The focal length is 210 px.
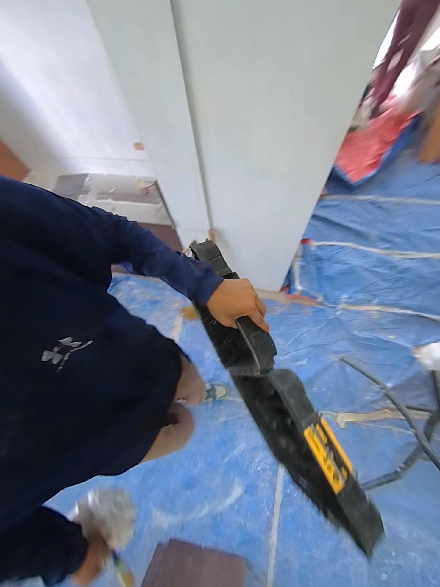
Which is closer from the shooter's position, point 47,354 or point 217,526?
point 47,354

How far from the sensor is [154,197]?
120.7cm

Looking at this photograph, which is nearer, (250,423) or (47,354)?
(47,354)

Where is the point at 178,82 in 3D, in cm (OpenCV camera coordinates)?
(-14.9, -76.4, 76.6)

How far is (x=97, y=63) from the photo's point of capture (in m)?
0.800

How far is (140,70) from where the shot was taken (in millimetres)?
765

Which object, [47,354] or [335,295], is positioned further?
[335,295]

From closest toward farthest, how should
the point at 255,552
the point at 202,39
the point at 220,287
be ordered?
the point at 220,287, the point at 202,39, the point at 255,552

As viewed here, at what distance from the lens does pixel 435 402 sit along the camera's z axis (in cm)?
123.5

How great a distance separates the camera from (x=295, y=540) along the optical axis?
109.5cm

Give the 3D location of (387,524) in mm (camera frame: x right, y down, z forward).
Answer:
(862, 1186, 1085)

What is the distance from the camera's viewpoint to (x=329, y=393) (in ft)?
4.307

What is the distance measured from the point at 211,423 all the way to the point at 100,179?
1.694 meters

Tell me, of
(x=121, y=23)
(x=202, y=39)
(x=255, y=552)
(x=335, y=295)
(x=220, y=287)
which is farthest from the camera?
(x=335, y=295)

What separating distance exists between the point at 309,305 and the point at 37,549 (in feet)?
5.218

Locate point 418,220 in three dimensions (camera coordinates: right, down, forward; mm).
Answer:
(1709, -625, 1823)

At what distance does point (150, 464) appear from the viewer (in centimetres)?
124.9

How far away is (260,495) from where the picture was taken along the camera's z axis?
1.157 m

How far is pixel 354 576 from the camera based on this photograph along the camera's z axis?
3.338 ft

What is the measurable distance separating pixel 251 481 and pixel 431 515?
0.927 m

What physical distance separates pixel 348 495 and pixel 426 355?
4.789 feet

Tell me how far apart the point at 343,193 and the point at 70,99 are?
6.980ft
